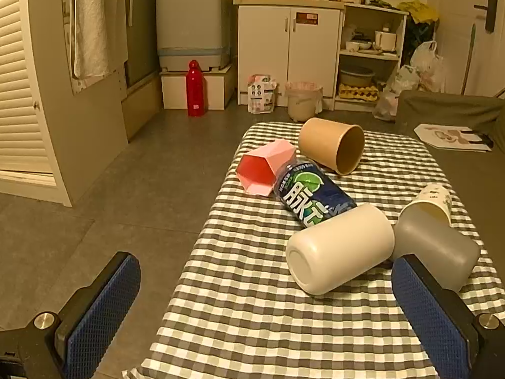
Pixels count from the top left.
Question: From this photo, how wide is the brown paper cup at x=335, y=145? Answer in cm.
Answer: 7

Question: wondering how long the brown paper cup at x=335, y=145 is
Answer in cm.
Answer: 12

